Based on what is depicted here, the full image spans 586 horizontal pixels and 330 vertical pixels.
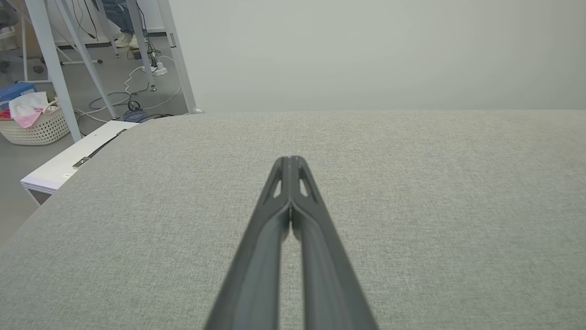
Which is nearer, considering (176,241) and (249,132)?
(176,241)

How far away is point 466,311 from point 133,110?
1.51 meters

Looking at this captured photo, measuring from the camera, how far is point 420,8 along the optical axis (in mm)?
547

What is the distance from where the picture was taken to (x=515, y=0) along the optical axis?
52.6 cm

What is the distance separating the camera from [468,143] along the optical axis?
0.36m

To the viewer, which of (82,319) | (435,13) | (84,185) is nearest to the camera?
(82,319)

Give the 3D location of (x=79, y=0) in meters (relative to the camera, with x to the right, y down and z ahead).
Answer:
(-1.759, -1.350, 1.832)

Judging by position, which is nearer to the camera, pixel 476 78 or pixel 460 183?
pixel 460 183

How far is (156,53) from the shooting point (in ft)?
6.44

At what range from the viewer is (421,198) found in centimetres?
28.1

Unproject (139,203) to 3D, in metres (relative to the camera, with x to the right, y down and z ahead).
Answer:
(-0.182, 0.045, 0.291)

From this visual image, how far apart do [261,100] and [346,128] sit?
0.38 meters

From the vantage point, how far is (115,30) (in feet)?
6.90

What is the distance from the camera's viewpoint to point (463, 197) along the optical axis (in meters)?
0.28

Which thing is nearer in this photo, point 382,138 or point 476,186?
point 476,186

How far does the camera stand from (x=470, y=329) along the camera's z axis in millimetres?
193

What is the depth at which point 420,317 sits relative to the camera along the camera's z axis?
20.0cm

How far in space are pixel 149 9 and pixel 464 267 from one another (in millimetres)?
2842

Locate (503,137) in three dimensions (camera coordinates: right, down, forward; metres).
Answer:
(0.305, -0.040, 0.371)

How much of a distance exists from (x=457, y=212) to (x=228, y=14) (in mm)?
600

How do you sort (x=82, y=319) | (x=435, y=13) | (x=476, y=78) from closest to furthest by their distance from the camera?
(x=82, y=319) → (x=435, y=13) → (x=476, y=78)

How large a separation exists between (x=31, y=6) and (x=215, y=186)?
98.4cm
